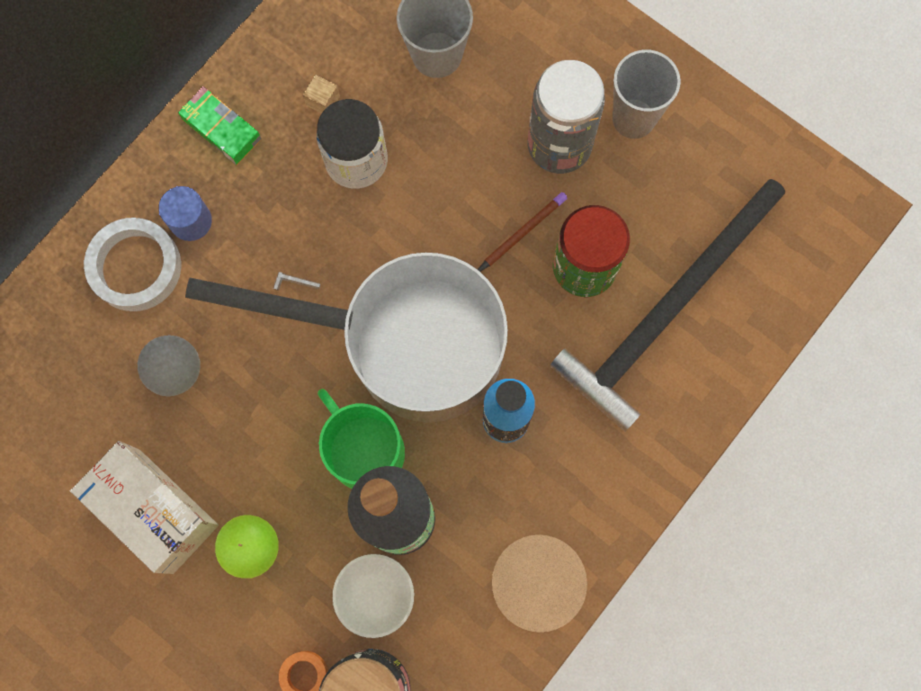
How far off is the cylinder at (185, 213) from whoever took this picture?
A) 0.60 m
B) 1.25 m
B
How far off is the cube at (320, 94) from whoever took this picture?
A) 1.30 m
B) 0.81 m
A
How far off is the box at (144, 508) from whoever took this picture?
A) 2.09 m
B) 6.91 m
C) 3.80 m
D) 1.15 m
D
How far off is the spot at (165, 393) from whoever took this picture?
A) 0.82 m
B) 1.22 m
B
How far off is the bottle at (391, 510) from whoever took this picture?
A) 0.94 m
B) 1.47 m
A
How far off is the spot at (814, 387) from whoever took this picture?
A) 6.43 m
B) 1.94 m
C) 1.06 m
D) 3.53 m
B
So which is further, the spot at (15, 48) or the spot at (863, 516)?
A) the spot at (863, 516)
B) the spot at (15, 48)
A
